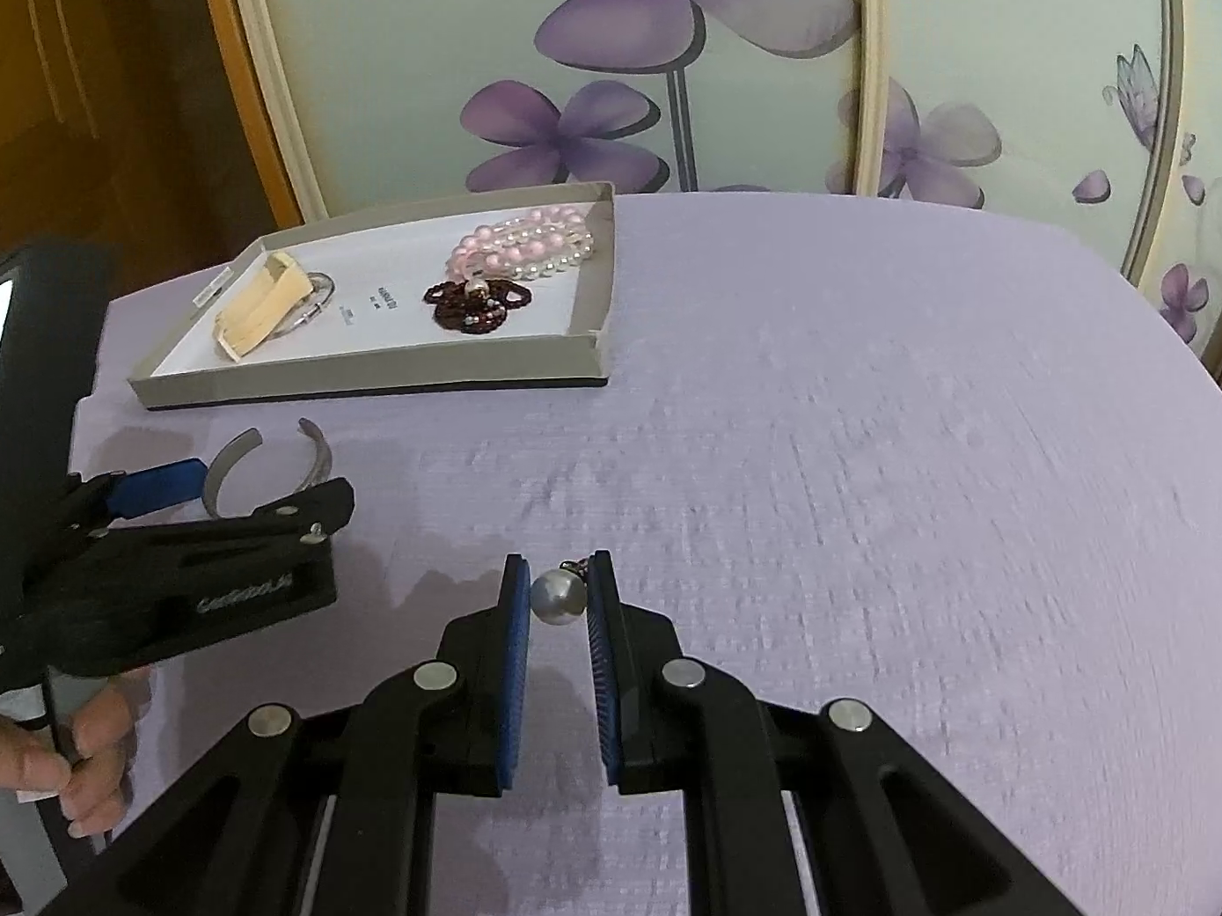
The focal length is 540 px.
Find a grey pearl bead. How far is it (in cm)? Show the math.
Position in the image: (557, 595)
Edge pixels: (558, 568), (558, 624)
Size in the image = 624 - 568 = 56 px
Actual size: about 1.3 cm
Distance = focal length * actual size / size in the image = 540 * 1.3 / 56 = 12.5 cm
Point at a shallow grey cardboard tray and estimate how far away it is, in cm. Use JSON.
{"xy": [488, 361], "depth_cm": 22.5}
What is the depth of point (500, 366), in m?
0.23
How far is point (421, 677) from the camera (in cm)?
7.5
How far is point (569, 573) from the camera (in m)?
0.12
